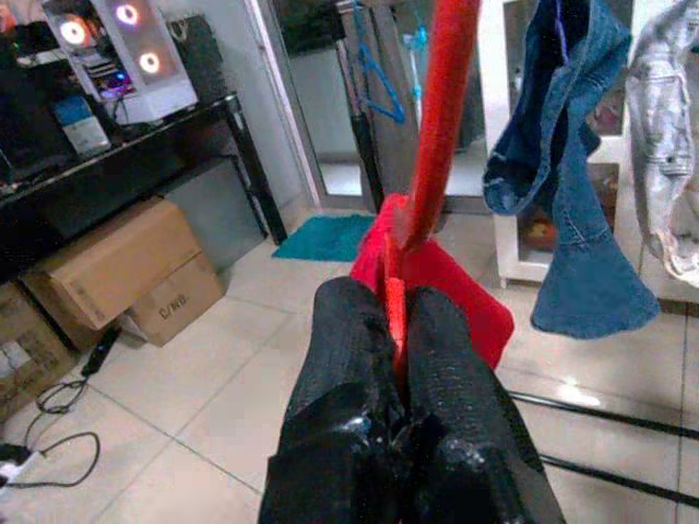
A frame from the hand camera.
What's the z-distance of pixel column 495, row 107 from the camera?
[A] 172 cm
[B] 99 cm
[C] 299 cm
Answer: [B]
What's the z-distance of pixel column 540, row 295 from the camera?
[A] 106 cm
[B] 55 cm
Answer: [B]
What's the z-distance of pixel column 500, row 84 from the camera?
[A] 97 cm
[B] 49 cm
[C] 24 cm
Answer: [A]
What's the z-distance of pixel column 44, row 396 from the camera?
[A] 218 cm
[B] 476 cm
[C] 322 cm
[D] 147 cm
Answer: [D]
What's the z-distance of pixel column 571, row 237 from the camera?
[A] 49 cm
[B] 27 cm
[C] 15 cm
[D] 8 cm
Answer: [A]
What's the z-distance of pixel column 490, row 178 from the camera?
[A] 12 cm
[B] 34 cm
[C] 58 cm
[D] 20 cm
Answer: [C]
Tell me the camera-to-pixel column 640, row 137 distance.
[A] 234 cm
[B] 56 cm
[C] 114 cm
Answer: [B]
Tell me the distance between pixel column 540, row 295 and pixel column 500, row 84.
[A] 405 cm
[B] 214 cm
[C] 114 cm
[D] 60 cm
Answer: [D]
